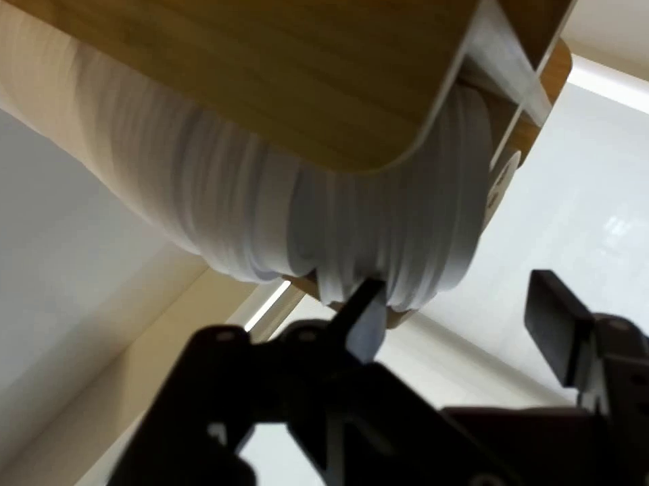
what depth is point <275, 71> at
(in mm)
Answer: 132 mm
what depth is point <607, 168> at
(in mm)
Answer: 1067 mm
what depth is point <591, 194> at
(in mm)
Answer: 1063 mm
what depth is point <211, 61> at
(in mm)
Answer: 140 mm
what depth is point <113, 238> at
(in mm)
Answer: 702 mm
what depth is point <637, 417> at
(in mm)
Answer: 81 mm
